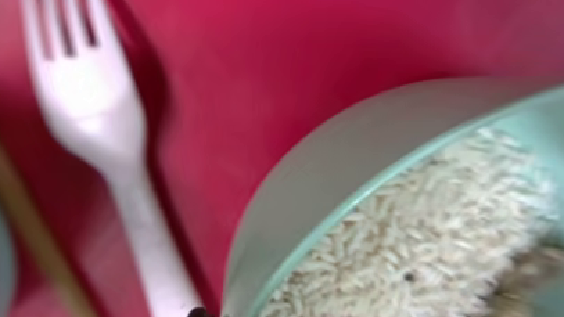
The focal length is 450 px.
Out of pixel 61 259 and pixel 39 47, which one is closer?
pixel 39 47

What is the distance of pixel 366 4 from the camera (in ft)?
0.37

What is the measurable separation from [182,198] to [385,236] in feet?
0.20

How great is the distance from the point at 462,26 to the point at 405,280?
73 millimetres

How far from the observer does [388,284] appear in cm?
13.9

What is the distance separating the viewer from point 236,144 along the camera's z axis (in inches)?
4.90

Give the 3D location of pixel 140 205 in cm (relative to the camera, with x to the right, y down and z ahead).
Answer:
(-4.0, 1.3, 12.4)

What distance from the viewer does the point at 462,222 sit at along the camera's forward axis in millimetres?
136

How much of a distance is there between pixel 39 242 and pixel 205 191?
5.4cm

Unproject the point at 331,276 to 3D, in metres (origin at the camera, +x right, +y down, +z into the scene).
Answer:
(0.014, 0.035, 0.135)

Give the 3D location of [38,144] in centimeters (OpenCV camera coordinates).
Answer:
(-7.0, -0.4, 12.1)

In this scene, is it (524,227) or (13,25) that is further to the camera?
(524,227)

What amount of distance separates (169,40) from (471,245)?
10.4 centimetres

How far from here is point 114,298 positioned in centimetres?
14.1

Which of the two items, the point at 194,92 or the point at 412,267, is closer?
the point at 194,92

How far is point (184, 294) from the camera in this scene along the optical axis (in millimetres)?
136

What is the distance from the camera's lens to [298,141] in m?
0.12

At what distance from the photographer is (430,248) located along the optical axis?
5.42 inches

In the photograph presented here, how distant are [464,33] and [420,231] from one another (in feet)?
0.18

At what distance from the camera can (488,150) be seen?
13.0 centimetres
